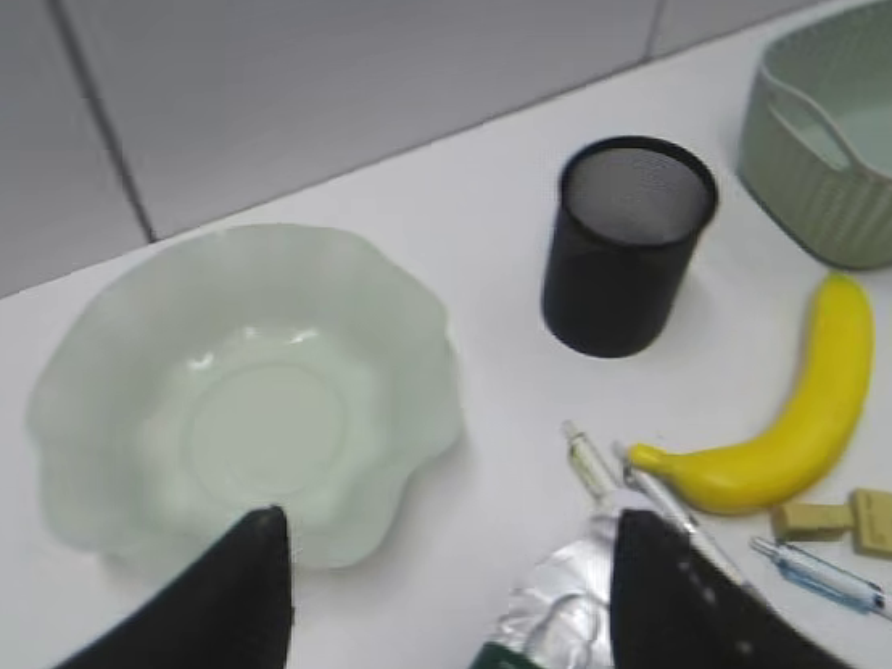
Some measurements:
**Question:** Along the approach direction, how far is the banana past the fingertips?
**Answer:** Approximately 9.7 inches

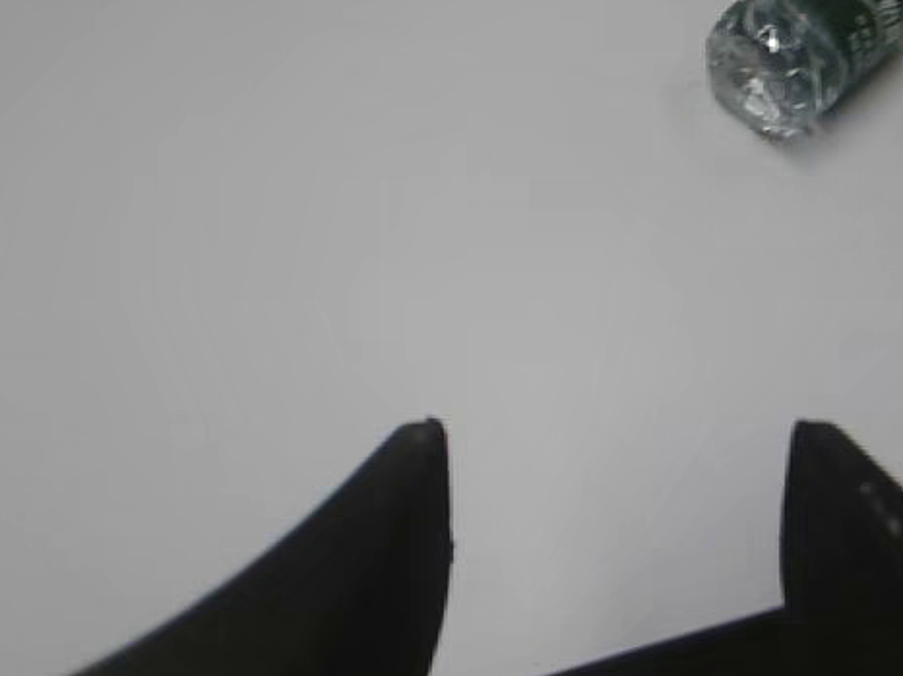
**Question:** Along the approach direction, how far is the bottle near (809, 35) past the fingertips?
**Answer:** Approximately 11.0 inches

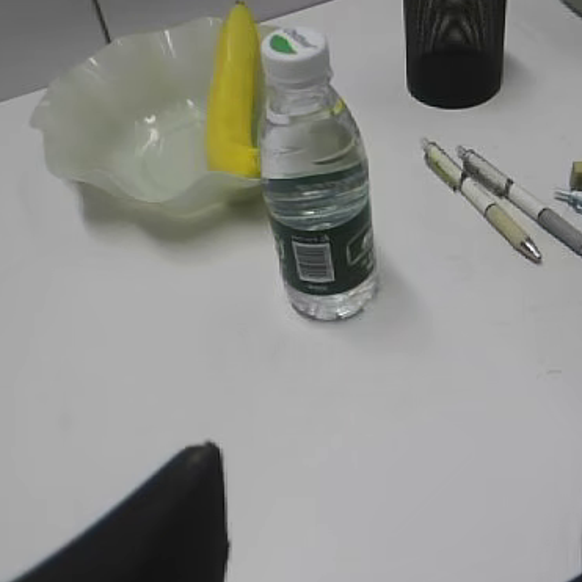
**Question:** Along the approach direction, how far is the yellow banana past the fingertips?
**Answer:** Approximately 16.7 inches

